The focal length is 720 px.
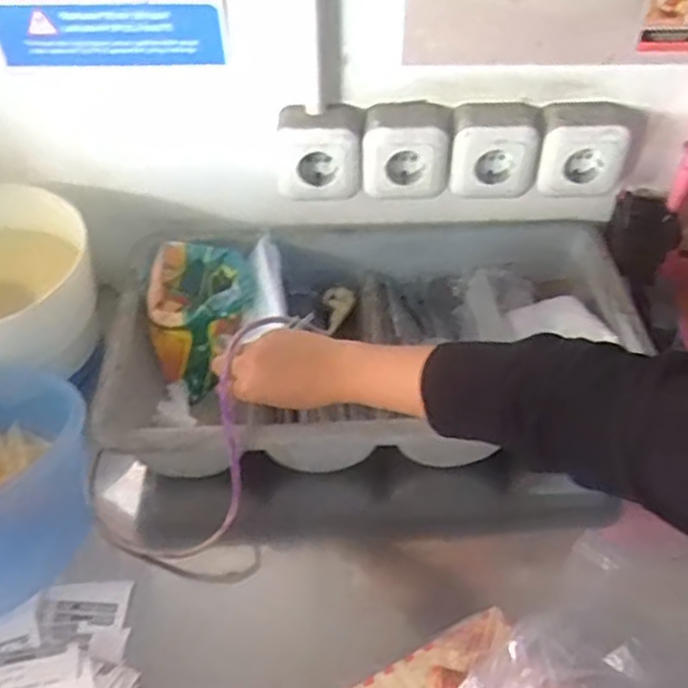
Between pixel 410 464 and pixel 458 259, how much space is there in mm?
276

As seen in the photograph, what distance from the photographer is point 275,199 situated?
75.1 centimetres

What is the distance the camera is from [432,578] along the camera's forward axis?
77.3 cm

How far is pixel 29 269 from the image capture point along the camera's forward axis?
0.750 metres

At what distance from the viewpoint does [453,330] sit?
0.756m

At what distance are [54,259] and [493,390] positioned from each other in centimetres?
50.8

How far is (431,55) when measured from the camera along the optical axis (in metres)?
0.699

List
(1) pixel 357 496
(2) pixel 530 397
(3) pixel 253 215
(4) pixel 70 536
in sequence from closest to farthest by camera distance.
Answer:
(2) pixel 530 397 < (4) pixel 70 536 < (1) pixel 357 496 < (3) pixel 253 215

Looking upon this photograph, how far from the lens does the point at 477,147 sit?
2.296 ft

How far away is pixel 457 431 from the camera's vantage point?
19.88 inches

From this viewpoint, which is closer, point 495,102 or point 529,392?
point 529,392

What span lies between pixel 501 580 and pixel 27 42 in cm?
70.0

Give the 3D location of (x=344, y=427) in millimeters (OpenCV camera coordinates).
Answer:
(1, 71, 612)

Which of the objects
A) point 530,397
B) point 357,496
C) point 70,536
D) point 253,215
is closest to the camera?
point 530,397

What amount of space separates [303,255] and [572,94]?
1.065 feet

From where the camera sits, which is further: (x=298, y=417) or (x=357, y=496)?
(x=357, y=496)

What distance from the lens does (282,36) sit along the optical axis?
646mm

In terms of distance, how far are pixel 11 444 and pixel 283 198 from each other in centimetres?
34.7

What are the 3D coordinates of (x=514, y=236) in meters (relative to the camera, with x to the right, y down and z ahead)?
(0.203, -0.128, 0.852)

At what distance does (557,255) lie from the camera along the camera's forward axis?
84.0 centimetres

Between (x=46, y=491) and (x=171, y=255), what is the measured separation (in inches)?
10.80

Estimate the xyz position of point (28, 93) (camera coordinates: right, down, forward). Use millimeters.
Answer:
(-305, -242, 696)

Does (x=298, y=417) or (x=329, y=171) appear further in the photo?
(x=329, y=171)
